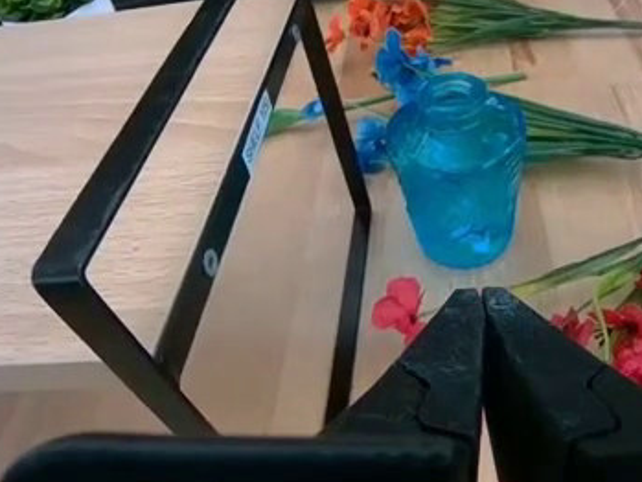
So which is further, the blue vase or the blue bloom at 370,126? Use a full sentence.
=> Of the blue vase and the blue bloom at 370,126, the more remote from the camera is the blue bloom.
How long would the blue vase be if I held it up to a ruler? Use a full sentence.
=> The estimate for the length of the blue vase is 10.5 cm.
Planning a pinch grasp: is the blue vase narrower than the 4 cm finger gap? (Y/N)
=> N
